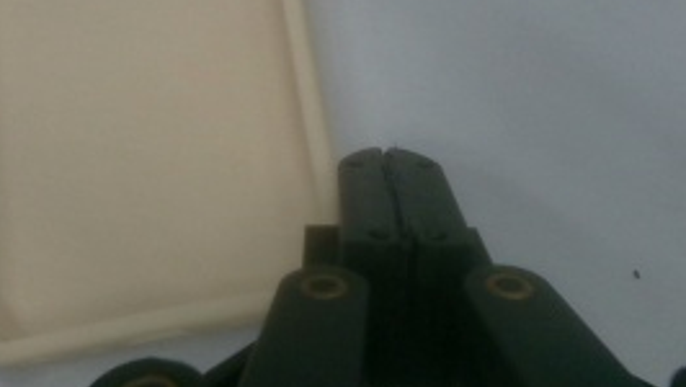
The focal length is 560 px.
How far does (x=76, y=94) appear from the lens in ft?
0.412

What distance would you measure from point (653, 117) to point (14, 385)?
0.144 m

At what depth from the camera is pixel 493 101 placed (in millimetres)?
121

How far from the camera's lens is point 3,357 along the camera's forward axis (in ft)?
0.366

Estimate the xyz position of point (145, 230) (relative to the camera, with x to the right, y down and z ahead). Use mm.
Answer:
(-42, 8, 119)

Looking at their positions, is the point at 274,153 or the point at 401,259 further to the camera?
the point at 274,153

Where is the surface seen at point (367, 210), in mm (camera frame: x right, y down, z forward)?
(3, 2, 80)

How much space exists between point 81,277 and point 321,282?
7.2 centimetres

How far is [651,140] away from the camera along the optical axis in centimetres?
11.7

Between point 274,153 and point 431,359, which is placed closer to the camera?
point 431,359

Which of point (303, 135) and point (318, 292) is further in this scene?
point (303, 135)

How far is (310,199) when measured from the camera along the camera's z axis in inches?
4.64

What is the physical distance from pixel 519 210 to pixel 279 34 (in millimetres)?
65

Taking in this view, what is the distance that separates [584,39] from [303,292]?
9.3 cm

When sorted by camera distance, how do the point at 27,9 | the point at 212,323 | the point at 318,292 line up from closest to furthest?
the point at 318,292
the point at 212,323
the point at 27,9

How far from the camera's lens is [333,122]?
0.122 metres

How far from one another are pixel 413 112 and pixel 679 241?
0.192 ft

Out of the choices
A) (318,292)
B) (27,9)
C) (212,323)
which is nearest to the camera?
(318,292)

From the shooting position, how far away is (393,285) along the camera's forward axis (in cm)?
7.2

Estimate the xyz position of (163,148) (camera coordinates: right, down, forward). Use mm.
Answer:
(-39, -10, 122)

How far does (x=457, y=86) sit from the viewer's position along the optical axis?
12.2cm

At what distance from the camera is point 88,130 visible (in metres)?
0.124
